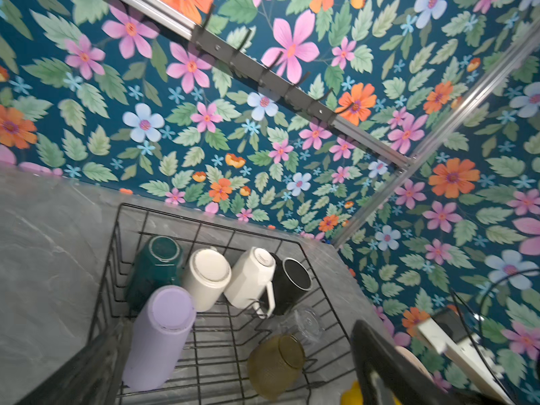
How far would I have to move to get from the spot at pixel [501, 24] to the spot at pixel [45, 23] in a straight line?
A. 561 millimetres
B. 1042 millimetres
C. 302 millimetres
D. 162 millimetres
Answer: B
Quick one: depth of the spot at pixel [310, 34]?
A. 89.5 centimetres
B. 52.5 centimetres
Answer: B
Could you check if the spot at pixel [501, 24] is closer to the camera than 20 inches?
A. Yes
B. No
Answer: B
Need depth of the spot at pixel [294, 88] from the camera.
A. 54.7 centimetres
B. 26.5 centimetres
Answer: A
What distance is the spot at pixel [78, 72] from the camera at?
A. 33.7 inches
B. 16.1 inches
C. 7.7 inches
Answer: B
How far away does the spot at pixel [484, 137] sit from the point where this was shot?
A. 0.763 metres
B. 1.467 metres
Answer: A
